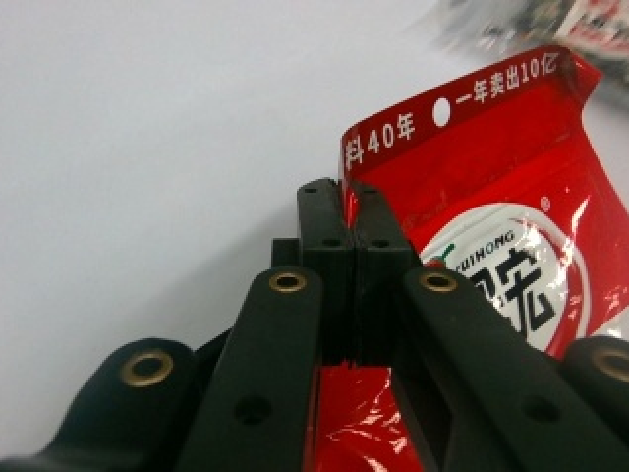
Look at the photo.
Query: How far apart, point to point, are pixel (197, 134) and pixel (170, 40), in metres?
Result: 0.075
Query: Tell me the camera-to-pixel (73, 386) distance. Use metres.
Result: 0.150
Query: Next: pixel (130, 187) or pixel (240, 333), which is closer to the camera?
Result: pixel (240, 333)
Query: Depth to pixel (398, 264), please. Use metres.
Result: 0.086
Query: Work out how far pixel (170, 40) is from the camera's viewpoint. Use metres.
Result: 0.247
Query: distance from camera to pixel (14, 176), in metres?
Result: 0.190
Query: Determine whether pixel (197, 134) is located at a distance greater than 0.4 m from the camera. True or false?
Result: false
